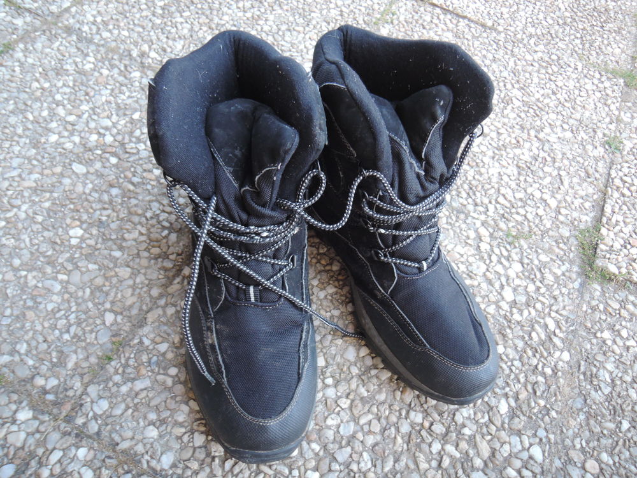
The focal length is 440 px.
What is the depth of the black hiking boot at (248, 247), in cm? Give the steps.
Edge pixels: (238, 32), (238, 460)
Actual span ~ 35.2 cm
Apparent span = 460 - 32 = 428 px
Distance from the camera = focal length * actual span / apparent span = 440 * 35.2 / 428 = 36.2 cm
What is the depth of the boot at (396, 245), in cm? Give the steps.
Edge pixels: (415, 40), (420, 393)
Actual span ~ 31.6 cm
Apparent span = sqrt((420 - 415)**2 + (393 - 40)**2) = 353 px
Distance from the camera = focal length * actual span / apparent span = 440 * 31.6 / 353 = 39.4 cm
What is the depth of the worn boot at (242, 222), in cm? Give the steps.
Edge pixels: (220, 32), (291, 455)
Actual span ~ 35.3 cm
Apparent span = sqrt((291 - 220)**2 + (455 - 32)**2) = 429 px
Distance from the camera = focal length * actual span / apparent span = 440 * 35.3 / 429 = 36.2 cm
